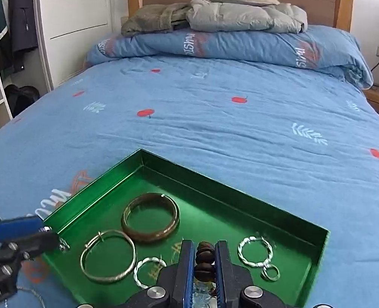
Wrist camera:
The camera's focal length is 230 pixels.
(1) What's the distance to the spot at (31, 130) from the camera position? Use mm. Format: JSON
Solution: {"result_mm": 570}
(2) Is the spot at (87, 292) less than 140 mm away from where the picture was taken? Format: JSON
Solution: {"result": false}
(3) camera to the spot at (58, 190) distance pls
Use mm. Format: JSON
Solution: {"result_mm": 343}
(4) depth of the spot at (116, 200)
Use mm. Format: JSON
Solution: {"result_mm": 319}
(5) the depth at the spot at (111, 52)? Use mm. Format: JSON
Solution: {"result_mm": 1184}
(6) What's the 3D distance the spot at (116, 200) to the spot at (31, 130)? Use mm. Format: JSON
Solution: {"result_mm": 461}
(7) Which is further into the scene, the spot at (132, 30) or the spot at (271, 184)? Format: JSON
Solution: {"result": "spot at (132, 30)"}
